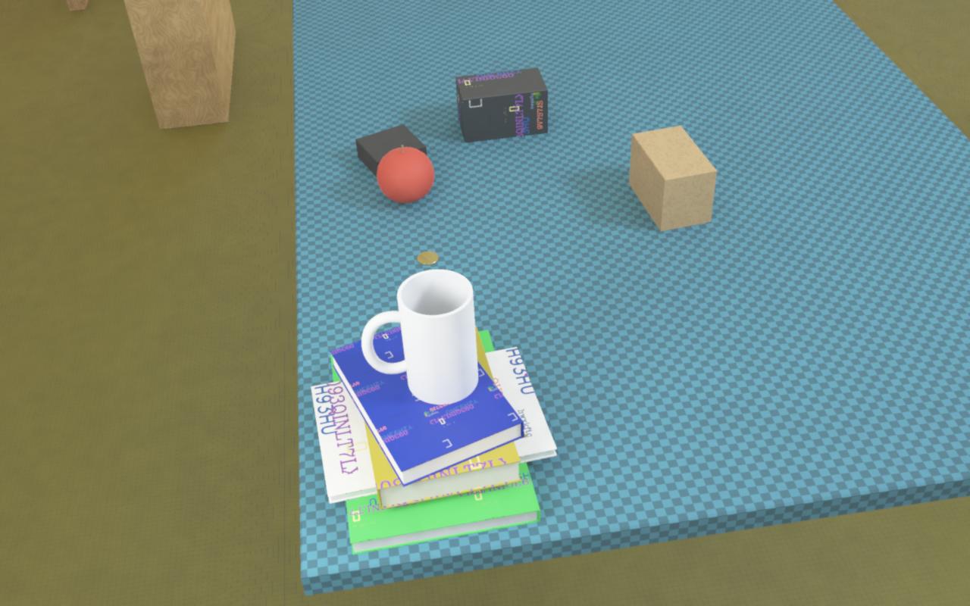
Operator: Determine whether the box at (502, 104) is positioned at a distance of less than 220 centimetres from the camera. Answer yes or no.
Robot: yes
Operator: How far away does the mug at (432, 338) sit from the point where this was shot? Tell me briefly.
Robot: Its depth is about 88.7 centimetres.
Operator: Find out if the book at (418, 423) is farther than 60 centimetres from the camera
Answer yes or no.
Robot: yes
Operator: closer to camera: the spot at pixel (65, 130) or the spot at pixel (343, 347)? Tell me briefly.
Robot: the spot at pixel (343, 347)
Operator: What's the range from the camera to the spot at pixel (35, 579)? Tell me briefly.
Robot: Estimated at 191.3 centimetres.
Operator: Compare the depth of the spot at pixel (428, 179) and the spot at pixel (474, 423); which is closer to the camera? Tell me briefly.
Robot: The spot at pixel (474, 423) sits closer.
